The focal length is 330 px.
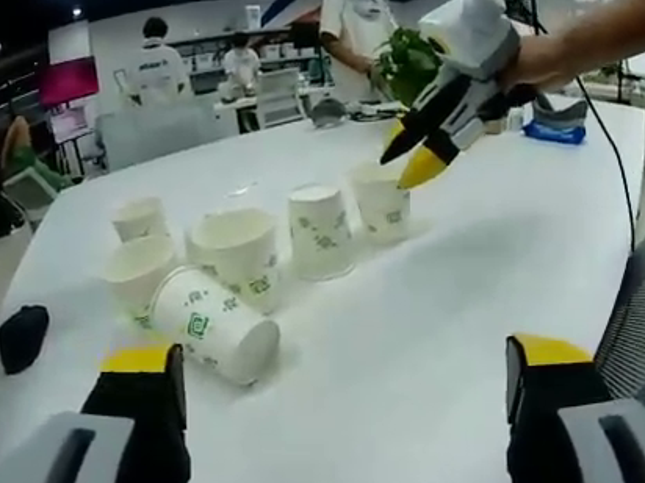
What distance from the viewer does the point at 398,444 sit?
177mm

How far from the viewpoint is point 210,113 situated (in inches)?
43.98

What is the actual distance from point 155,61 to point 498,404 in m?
2.553

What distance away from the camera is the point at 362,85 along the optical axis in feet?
5.077

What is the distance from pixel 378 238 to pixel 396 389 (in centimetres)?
20.4

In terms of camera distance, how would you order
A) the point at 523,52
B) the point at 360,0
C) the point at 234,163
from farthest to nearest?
the point at 360,0 → the point at 234,163 → the point at 523,52

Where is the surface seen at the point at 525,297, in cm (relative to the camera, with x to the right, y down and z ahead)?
(18.4, 5.9, 26.1)

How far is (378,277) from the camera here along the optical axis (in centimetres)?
33.4

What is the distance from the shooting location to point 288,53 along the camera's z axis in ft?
16.627

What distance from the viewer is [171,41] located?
3964mm

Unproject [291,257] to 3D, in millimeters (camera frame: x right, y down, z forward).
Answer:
(-36, 19, 390)

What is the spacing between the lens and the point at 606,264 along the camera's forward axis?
10.20 inches

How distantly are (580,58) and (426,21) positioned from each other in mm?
157

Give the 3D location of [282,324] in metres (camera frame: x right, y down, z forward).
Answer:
(-0.036, 0.076, 0.293)

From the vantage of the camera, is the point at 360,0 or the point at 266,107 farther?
the point at 266,107

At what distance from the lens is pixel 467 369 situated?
8.46 inches

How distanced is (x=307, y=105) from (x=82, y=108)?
89.26 inches

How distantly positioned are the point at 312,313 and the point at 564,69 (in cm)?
33.4

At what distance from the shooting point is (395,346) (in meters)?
0.251

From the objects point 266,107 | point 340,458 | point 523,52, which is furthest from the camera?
point 266,107

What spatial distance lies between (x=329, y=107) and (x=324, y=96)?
7.527 feet

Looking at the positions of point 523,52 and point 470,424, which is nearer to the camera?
point 470,424

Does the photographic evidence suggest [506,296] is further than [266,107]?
No
